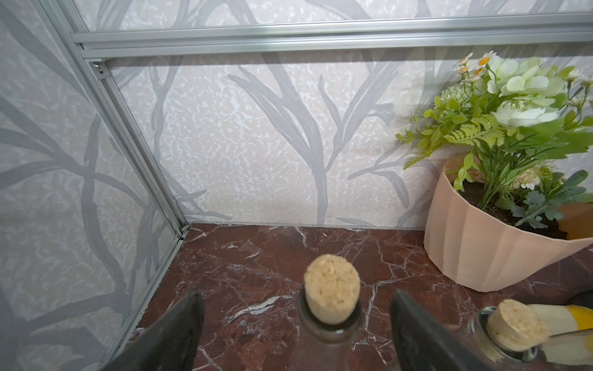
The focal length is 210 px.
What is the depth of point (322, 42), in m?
0.292
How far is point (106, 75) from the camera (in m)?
0.355
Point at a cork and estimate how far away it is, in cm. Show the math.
Pixel: (517, 329)
Edges: (503, 346), (532, 310)
Size in pixels = √((532 − 503)² + (346 − 310)²) = 46 px
Physical size ≈ 2.7 cm
Depth = focal length × physical size / size in pixels = 210 × 2.7 / 46 = 12.3 cm
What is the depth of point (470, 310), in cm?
37.7
